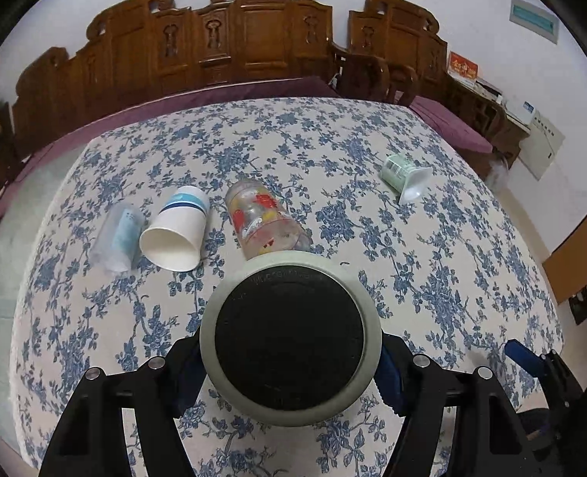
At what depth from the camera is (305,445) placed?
0.152 metres

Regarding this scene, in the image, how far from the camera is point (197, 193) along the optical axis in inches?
10.35

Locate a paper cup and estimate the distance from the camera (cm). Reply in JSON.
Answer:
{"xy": [176, 235], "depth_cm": 21.5}

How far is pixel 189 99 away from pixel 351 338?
113.3 centimetres

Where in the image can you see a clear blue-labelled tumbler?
(117,237)

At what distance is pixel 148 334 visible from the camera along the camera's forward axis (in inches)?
7.94

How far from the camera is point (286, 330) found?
0.076 metres

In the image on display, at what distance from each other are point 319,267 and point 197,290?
0.190 meters

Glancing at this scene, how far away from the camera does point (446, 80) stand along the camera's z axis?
1042 mm

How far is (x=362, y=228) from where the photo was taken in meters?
0.304

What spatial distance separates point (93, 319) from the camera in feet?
0.652

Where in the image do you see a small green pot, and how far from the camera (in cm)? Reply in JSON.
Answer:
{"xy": [404, 175], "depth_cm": 31.3}

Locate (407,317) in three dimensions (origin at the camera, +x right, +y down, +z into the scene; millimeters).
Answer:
(127, 85, 232)

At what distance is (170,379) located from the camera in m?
0.062

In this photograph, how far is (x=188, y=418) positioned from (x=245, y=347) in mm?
173

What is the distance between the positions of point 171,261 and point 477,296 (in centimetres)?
39.7

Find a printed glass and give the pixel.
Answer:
(265, 222)

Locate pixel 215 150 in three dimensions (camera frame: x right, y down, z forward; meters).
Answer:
(-0.141, -0.162, 0.397)

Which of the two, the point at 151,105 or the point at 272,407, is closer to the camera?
the point at 272,407

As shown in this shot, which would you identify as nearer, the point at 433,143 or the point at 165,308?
the point at 165,308

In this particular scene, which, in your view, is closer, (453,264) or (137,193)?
(453,264)
